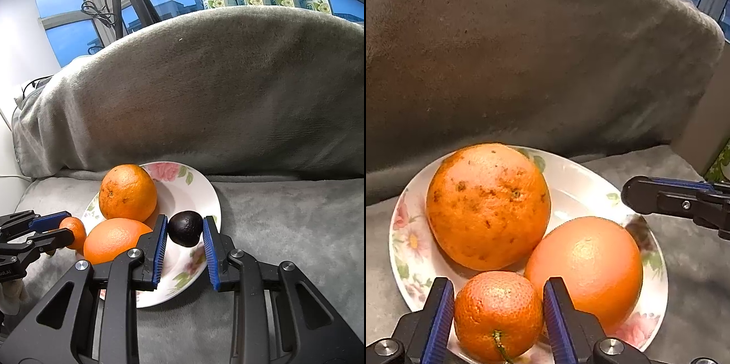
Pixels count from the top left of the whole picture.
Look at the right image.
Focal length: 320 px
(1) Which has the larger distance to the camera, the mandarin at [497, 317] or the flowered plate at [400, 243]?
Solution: The flowered plate.
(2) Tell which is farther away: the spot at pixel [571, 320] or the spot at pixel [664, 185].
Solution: Looks like the spot at pixel [664, 185].
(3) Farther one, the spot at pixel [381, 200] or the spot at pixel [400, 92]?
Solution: The more distant is the spot at pixel [381, 200].
